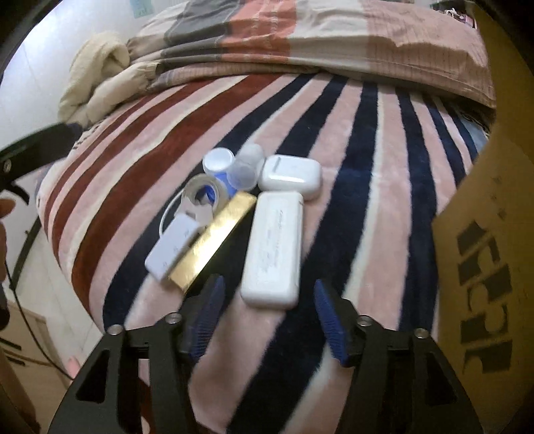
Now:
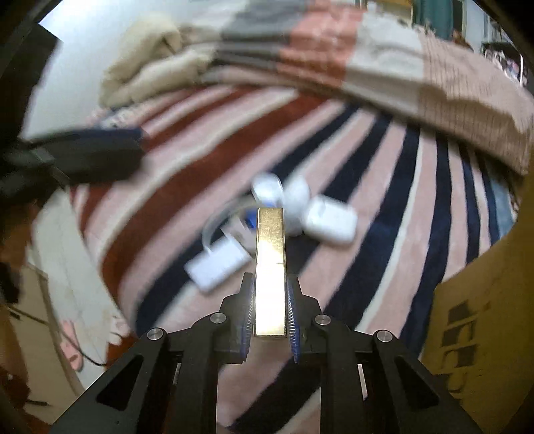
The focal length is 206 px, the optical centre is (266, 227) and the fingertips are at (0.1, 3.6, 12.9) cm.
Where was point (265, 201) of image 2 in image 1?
[216, 172]
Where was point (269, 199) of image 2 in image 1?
[220, 169]
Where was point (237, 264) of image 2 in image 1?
[188, 241]
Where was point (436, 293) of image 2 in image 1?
[434, 228]
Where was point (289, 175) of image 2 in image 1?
[242, 146]
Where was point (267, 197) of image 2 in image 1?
[218, 169]
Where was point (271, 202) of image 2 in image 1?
[223, 171]
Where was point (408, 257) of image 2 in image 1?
[390, 197]
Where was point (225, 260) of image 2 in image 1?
[177, 239]
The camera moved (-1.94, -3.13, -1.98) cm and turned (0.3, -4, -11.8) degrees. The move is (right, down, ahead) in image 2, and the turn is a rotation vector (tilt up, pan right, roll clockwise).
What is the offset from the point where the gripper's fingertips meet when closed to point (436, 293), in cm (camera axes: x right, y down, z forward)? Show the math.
Match in image 1: (434, 228)
Lens distortion: too large to triangulate
Depth by eye ≈ 13.6 cm
Right of the camera ≈ 15.9 cm
Down from the camera ≈ 6.2 cm
Offset = (right, down, depth) − fingertips = (15.9, 6.2, 13.6) − (0.1, 3.6, 12.9) = (15.8, 2.6, 0.7) cm
Between the fingers? no
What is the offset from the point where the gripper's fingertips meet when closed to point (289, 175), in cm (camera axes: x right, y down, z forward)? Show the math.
Match in image 1: (242, 146)
Lens distortion: too large to triangulate
Depth by eye ≈ 23.0 cm
Right of the camera ≈ 2.7 cm
Down from the camera ≈ -6.0 cm
Offset = (right, down, depth) − fingertips = (2.7, -6.0, 23.0) − (0.1, 3.6, 12.9) = (2.6, -9.6, 10.1) cm
Between the fingers? no
